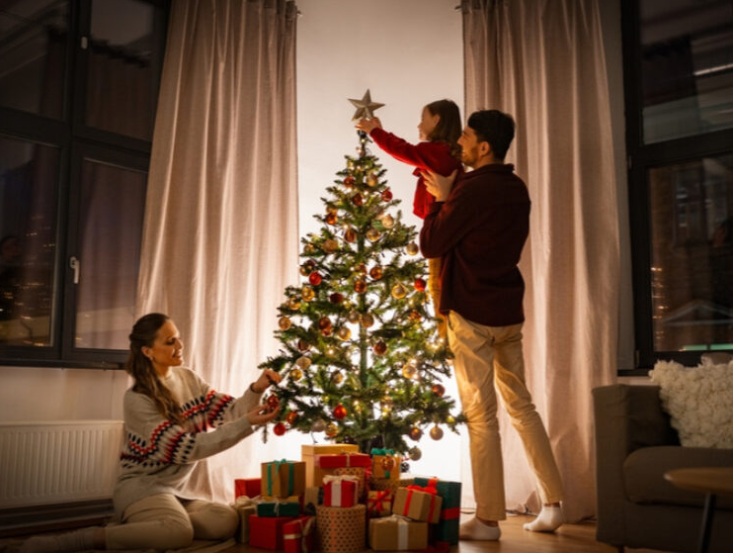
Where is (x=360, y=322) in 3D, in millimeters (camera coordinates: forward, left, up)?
(3378, 27, -197)

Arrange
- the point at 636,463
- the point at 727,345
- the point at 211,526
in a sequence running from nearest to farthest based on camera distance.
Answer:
the point at 636,463, the point at 211,526, the point at 727,345

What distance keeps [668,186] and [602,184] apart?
1.26 ft

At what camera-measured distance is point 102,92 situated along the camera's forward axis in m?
4.16

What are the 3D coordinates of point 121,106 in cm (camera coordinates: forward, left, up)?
(424, 131, 91)

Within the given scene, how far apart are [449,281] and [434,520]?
0.93 meters

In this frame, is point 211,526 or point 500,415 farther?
point 500,415

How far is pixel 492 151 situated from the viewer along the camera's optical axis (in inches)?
128

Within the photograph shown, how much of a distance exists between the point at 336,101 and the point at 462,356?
8.38 ft

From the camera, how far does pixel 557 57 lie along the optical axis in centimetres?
431

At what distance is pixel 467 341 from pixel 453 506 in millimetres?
629

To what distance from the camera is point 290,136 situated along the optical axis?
4.69m

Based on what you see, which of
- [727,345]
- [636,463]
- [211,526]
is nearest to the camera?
[636,463]

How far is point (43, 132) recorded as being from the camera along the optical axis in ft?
12.7

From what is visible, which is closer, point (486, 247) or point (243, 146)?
point (486, 247)

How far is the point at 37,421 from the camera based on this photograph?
3.47 metres

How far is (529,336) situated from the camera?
164 inches

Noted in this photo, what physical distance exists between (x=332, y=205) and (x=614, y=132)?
5.81 feet

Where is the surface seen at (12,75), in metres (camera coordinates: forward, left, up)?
(3.80, 1.69, 0.96)

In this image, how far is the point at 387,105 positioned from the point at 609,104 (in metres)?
1.52

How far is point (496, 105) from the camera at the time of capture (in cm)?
448

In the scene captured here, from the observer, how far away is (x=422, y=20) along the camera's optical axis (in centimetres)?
506

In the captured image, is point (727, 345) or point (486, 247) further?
point (727, 345)
